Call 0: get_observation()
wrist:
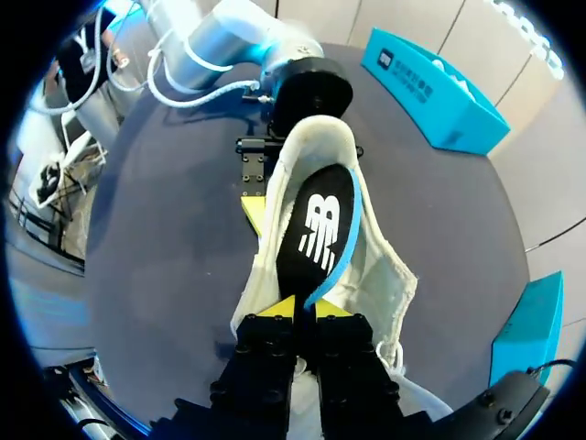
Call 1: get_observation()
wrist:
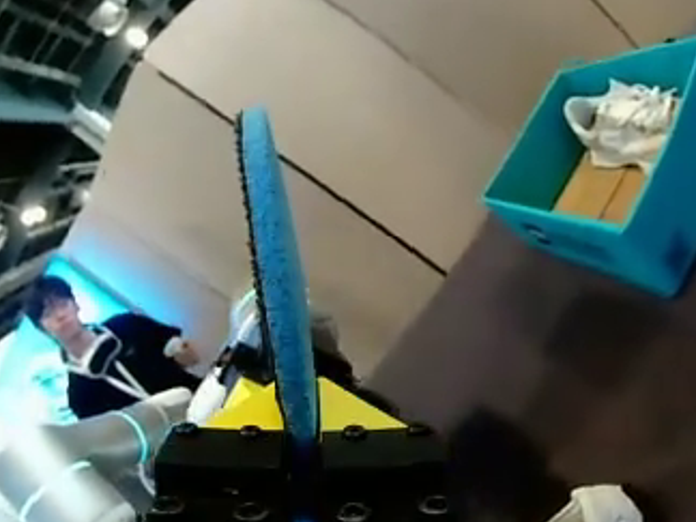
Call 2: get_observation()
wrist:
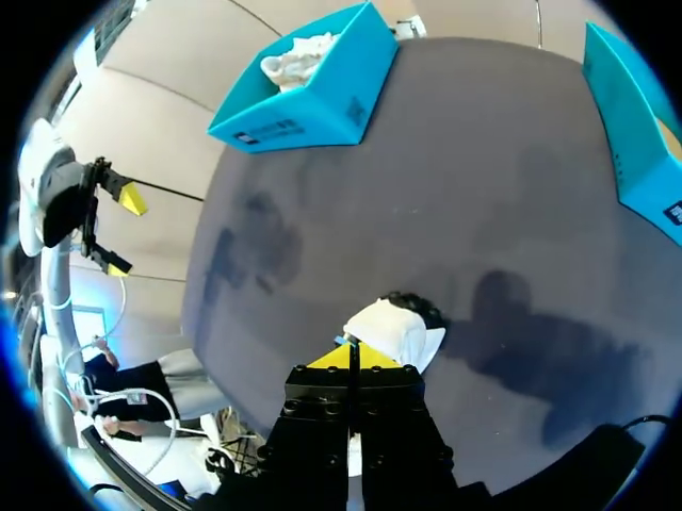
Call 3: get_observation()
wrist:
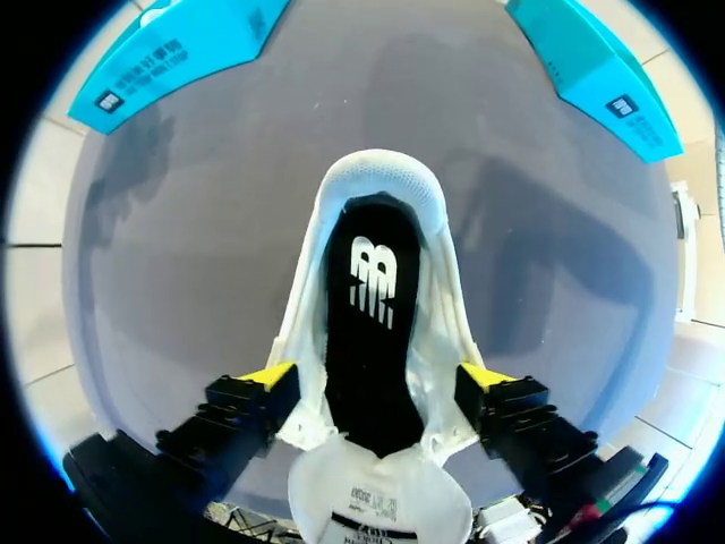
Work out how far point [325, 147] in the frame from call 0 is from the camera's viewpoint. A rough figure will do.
roughly 112 millimetres
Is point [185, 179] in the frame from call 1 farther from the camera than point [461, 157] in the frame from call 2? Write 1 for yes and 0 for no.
1
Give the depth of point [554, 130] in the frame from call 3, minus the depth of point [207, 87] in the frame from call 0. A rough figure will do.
-32 millimetres
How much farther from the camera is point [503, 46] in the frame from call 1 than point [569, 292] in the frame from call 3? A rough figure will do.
1519 millimetres
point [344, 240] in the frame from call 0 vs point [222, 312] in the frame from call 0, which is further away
point [222, 312] in the frame from call 0
